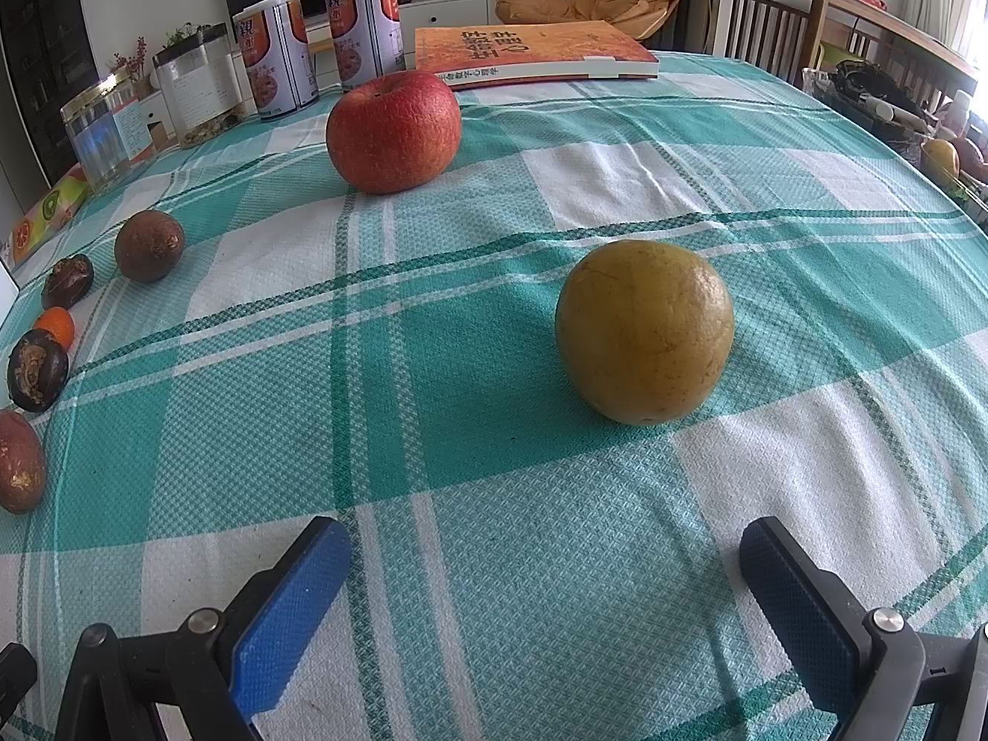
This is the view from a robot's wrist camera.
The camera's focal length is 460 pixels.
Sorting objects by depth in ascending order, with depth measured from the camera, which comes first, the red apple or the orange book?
the red apple
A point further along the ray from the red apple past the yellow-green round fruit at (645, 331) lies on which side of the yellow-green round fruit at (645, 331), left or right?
right
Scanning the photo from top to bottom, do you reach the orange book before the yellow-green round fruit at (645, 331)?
yes
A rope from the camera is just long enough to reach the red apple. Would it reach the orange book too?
no
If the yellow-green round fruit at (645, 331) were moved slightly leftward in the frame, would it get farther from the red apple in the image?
no
